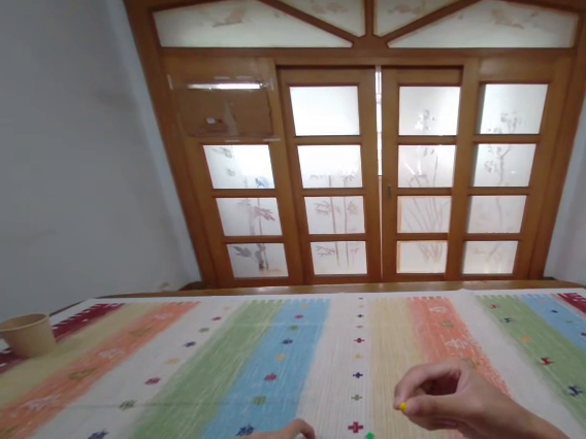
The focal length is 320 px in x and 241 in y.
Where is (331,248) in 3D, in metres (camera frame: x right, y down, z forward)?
(0.289, 0.294, 2.507)

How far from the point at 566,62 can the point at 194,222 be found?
272.9cm

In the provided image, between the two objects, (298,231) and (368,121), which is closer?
(368,121)

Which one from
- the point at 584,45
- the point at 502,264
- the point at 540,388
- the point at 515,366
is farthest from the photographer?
the point at 502,264

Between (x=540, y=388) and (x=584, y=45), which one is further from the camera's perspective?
(x=584, y=45)

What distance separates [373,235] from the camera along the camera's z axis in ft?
7.82

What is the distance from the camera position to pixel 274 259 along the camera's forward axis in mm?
2620

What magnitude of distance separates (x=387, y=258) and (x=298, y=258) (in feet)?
2.29

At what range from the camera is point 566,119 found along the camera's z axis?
1.78 meters

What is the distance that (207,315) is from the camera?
84.8 cm

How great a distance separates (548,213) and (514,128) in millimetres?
847

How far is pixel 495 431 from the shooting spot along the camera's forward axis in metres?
0.19

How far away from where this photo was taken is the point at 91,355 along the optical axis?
2.399ft

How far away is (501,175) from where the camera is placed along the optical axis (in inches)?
78.54

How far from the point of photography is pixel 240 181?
248.7 centimetres

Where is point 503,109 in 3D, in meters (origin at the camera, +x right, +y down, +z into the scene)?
(1.290, -0.926, 1.886)

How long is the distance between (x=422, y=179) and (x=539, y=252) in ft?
4.00

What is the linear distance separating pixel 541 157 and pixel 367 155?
46.89 inches

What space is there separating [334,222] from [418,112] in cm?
111.0

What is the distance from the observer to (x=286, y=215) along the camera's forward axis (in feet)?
7.95

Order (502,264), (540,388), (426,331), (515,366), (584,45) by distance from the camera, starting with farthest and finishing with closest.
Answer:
(502,264) → (584,45) → (426,331) → (515,366) → (540,388)

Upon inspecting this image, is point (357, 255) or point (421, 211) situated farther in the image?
point (357, 255)

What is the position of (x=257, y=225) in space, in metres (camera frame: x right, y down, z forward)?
(-0.251, 0.063, 2.558)
